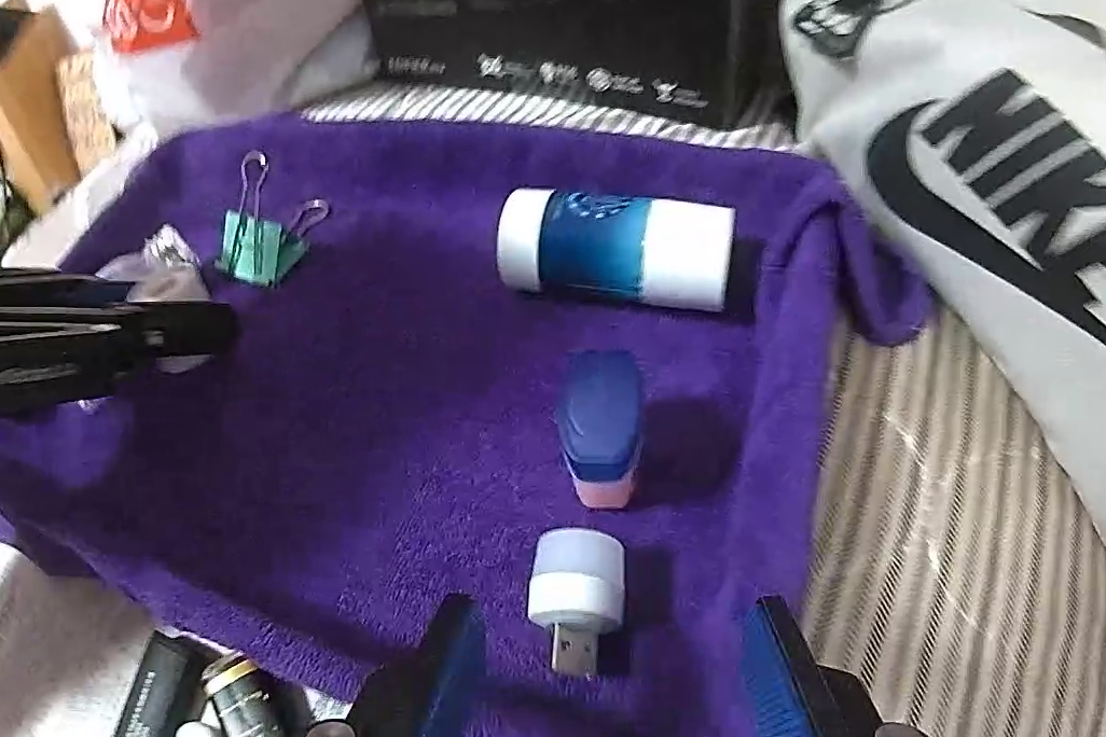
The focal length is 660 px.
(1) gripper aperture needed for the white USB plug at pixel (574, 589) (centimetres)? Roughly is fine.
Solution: Around 2 cm
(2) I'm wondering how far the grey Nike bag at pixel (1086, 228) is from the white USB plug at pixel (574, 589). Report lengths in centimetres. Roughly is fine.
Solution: Around 16 cm
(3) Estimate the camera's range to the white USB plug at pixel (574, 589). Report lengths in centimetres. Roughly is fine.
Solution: Around 15 cm
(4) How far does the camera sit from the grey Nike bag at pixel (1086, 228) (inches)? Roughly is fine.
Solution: Around 5 in
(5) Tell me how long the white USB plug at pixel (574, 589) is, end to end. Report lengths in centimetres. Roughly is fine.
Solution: Around 4 cm
